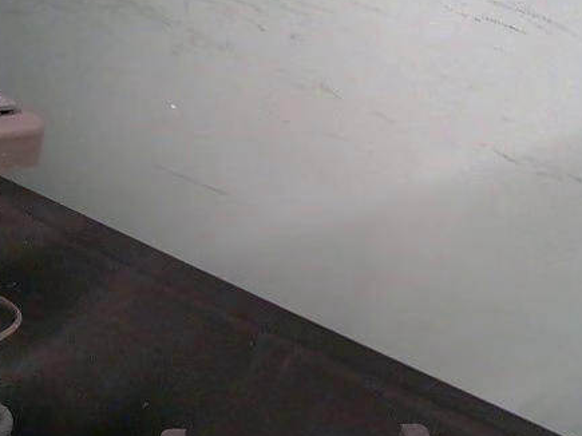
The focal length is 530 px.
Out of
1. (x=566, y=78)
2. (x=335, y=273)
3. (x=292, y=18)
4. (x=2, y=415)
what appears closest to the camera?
(x=2, y=415)

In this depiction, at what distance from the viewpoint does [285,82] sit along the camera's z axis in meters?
0.673

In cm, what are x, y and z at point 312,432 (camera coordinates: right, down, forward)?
(1.3, 12.8, 30.8)

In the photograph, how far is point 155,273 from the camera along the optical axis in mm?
402

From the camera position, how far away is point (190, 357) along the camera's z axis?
13.05 inches

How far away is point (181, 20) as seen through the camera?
0.683 meters

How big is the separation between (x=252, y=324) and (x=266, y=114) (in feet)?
1.213

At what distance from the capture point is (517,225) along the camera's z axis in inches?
25.74

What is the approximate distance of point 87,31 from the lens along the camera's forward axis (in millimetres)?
719

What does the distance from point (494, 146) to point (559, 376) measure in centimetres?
31.7

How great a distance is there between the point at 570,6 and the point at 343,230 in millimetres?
351

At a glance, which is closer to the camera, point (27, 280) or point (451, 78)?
point (27, 280)

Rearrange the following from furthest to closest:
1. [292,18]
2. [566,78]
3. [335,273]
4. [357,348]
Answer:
[335,273] → [292,18] → [566,78] → [357,348]

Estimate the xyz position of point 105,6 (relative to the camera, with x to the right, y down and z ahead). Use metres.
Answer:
(-0.248, -0.282, 0.702)

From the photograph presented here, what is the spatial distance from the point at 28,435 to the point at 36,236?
19.0 cm

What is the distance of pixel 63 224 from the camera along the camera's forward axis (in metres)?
0.414

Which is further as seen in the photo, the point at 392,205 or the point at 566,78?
the point at 392,205

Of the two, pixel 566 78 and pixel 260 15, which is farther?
pixel 260 15

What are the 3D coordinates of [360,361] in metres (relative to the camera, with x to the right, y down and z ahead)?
(0.052, 0.107, 0.391)

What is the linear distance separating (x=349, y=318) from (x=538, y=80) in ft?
1.236

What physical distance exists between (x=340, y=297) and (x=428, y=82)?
30.3cm

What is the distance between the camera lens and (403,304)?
718mm

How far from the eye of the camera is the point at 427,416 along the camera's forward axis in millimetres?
357
